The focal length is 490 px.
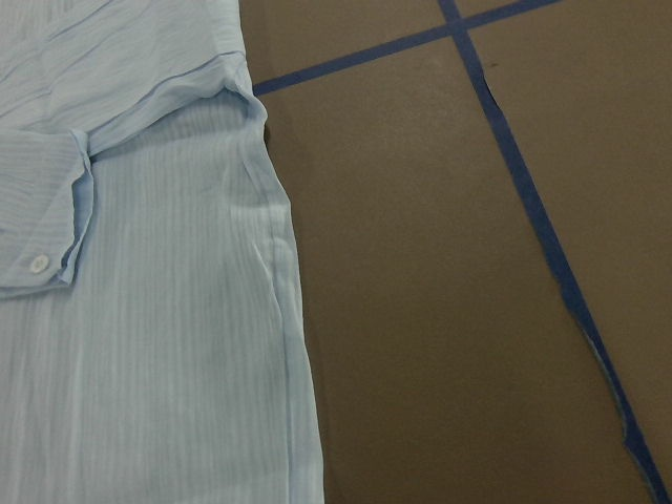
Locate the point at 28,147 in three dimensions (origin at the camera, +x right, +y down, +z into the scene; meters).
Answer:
(-0.215, -0.072, 0.338)

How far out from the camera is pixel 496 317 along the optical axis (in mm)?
244

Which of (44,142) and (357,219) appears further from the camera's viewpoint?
(44,142)

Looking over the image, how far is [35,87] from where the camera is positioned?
36.3cm

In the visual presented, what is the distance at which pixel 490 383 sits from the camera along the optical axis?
23.3 cm

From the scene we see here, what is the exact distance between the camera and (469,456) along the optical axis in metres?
0.223

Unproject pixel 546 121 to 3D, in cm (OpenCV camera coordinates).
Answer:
(12.0, -7.4, 27.8)

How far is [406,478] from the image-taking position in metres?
0.225

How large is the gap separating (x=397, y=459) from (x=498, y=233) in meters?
0.126

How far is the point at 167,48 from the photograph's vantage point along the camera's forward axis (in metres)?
0.352

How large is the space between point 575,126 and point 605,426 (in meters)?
0.160

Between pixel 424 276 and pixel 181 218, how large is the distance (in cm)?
15.0

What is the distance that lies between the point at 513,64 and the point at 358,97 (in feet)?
0.316

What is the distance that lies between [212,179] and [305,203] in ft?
0.204

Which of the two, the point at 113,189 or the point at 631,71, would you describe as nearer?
the point at 631,71

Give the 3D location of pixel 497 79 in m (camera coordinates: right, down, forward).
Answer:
(0.097, -0.104, 0.294)

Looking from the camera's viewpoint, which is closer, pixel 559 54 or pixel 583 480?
pixel 583 480

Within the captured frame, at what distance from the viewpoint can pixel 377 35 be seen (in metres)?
0.323

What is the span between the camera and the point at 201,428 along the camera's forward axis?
9.77 inches

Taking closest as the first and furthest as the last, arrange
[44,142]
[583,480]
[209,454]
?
[583,480] → [209,454] → [44,142]

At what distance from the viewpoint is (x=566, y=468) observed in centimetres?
21.5

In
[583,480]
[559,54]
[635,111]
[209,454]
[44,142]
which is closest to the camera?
[583,480]

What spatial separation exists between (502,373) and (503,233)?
73 millimetres
